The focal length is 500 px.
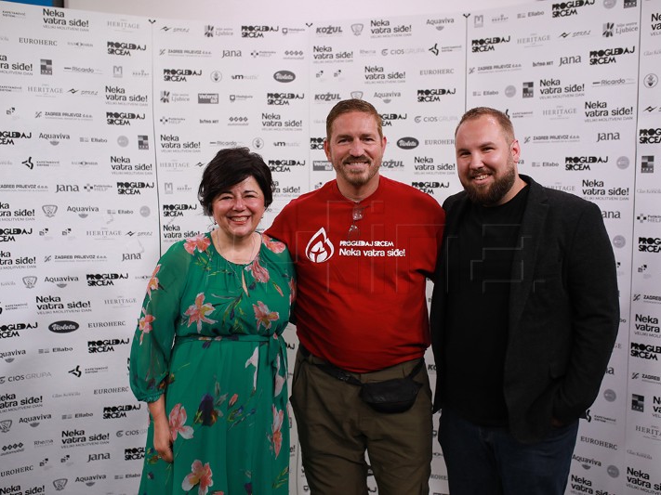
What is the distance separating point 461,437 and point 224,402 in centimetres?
83

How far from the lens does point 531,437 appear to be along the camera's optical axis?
161cm

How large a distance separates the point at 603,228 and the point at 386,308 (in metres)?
0.75

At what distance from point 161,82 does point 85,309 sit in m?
1.26

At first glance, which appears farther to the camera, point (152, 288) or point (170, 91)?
point (170, 91)

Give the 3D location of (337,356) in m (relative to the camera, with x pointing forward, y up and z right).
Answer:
(1.83, -0.40, 0.02)

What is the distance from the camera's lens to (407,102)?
2.72 m

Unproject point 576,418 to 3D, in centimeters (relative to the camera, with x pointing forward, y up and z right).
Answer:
(166, -56, 81)

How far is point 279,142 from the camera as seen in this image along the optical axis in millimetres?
2748

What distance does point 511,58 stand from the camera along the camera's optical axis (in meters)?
2.60

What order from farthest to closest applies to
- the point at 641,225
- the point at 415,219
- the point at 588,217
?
the point at 641,225 > the point at 415,219 > the point at 588,217

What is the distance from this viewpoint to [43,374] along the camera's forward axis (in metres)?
2.56

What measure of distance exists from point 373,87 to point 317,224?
3.87 ft

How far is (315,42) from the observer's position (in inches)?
108

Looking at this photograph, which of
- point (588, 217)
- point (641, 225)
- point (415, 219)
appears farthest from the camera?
point (641, 225)

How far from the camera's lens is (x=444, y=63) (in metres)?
2.68

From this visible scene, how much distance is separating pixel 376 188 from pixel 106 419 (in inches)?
76.8

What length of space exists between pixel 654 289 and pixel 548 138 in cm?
88

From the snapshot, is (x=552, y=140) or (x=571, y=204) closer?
(x=571, y=204)

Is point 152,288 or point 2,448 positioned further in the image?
point 2,448

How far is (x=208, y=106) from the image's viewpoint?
2700 mm

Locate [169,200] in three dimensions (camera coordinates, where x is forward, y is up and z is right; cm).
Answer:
(268, 25, -86)

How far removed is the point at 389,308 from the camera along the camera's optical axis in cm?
180
